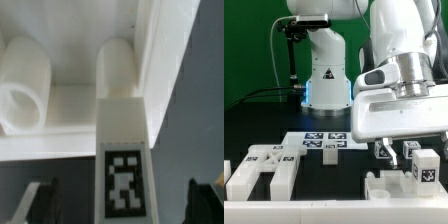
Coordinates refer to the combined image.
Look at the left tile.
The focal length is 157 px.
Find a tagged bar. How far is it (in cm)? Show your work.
Location: (124, 170)
Opposite edges: (96, 161), (150, 161)
Span in pixels = 150 - 96 = 54 px
True span ~ 3.0 cm
Distance = focal length * true span / span in pixels = 157 * 3.0 / 54 = 8.7 cm
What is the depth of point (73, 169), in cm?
21.8
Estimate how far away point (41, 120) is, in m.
0.117
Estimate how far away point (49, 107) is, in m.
0.128
